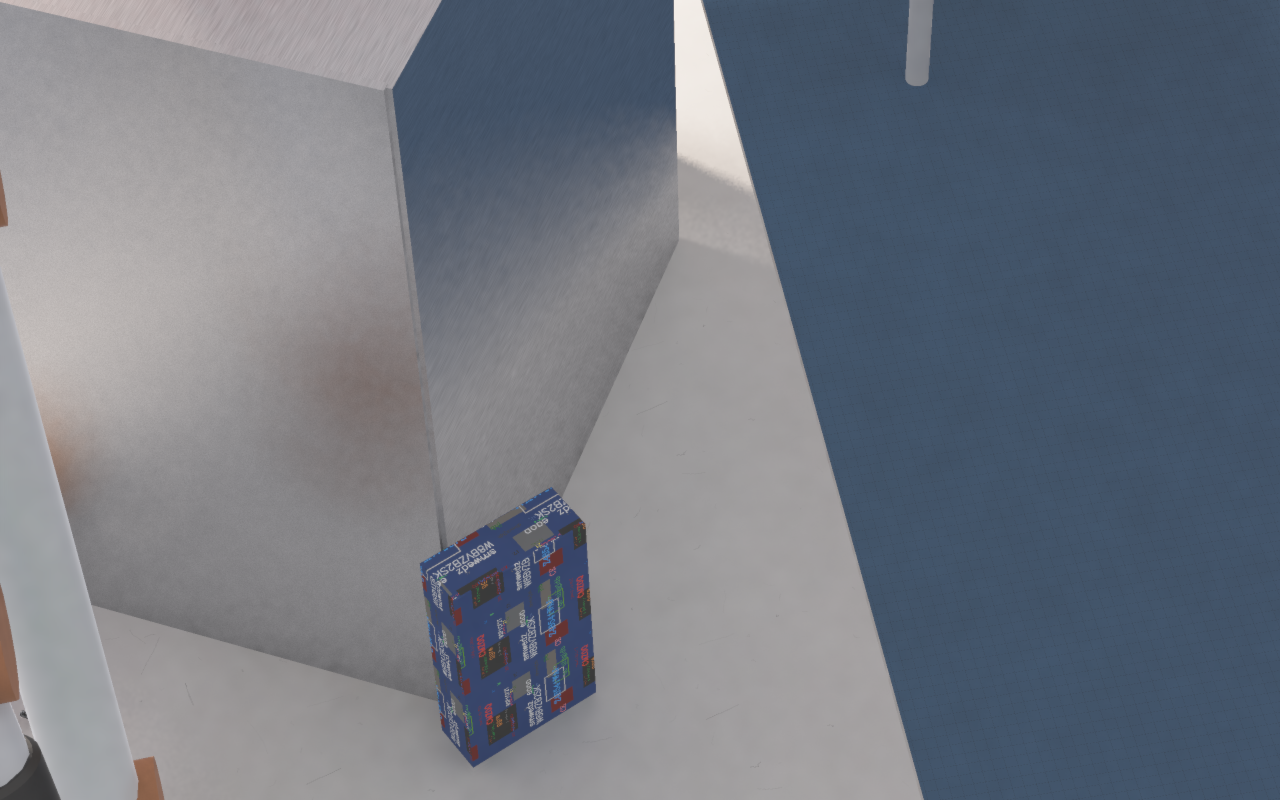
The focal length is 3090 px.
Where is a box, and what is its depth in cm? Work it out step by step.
Location: (510, 625)
Edges: (430, 638), (590, 617)
Size in pixels = √((590 − 430)² + (638 − 617)²) = 161 px
True size ≈ 10.8 cm
Distance from the camera = focal length × true size ÷ size in pixels = 3090 × 10.8 ÷ 161 = 207.3 cm
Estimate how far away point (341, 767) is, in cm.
202.0
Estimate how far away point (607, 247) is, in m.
2.113
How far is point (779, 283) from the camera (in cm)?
228.2
